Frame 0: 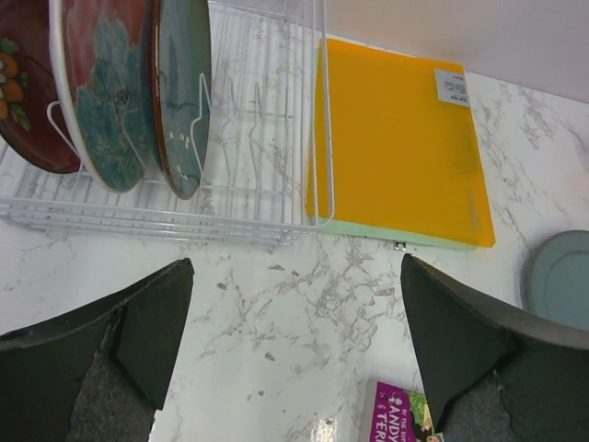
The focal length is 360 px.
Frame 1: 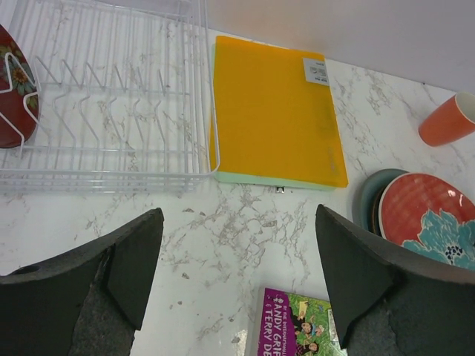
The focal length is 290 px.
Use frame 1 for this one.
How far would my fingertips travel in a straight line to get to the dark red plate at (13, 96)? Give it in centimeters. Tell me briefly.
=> About 38.2 centimeters.
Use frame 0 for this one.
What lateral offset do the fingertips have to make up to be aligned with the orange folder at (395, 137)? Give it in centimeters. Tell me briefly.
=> Around 13.1 centimeters right.
